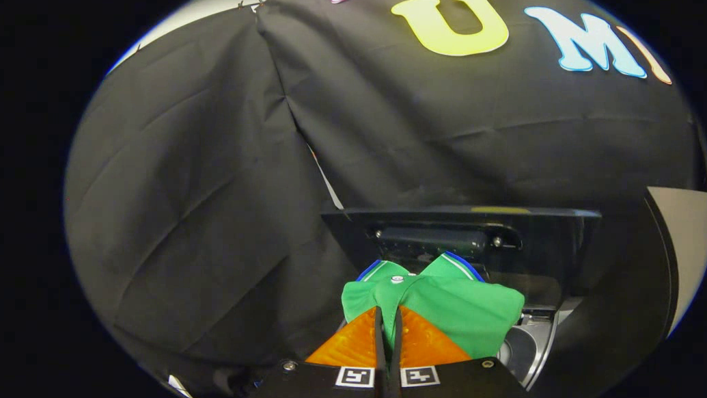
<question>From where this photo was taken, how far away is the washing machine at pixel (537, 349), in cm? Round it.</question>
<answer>Close to 16 centimeters.</answer>
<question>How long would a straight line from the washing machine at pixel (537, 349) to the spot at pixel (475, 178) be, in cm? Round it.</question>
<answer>58 centimeters or so.</answer>
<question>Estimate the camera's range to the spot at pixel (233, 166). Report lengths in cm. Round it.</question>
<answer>That's 64 centimeters.</answer>
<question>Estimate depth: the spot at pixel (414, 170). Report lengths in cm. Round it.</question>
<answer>Estimated at 70 centimeters.</answer>
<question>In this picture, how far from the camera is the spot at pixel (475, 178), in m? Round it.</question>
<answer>Looks like 0.63 meters.</answer>
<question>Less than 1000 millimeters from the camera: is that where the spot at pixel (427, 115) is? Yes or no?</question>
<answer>yes</answer>
